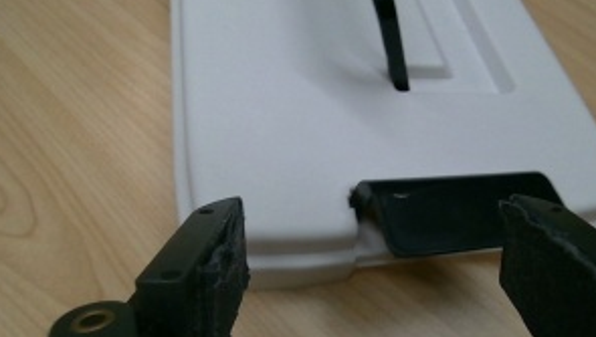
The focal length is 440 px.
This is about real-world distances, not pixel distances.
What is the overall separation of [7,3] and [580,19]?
12.92 inches

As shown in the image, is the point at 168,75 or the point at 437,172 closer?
the point at 437,172

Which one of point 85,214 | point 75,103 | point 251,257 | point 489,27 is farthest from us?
point 489,27

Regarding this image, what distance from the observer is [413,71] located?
189 millimetres

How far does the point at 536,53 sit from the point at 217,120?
15.7cm

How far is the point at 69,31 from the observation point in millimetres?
212

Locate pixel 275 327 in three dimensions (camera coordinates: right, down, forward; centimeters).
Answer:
(-0.7, 5.4, 14.6)

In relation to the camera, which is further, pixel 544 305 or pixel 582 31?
pixel 582 31

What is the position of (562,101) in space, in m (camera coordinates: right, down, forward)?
(0.119, -0.030, 0.189)

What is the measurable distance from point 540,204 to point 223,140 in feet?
0.334

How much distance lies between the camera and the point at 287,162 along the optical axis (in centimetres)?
15.1

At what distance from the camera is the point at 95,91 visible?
7.61 inches

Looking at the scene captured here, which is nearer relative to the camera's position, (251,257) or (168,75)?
(251,257)

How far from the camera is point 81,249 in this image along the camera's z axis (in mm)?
154

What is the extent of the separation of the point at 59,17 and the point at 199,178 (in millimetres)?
128

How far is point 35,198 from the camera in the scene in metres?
0.162

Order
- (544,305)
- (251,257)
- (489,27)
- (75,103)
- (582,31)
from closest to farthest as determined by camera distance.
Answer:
(544,305) → (251,257) → (75,103) → (489,27) → (582,31)

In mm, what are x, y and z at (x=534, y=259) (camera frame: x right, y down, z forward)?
(46, 17, 80)

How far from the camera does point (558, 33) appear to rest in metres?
0.269

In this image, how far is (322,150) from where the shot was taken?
15.5cm

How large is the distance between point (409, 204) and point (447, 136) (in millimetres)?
45

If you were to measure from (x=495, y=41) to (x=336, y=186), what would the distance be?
0.401 ft

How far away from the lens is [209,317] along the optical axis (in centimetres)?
7.3
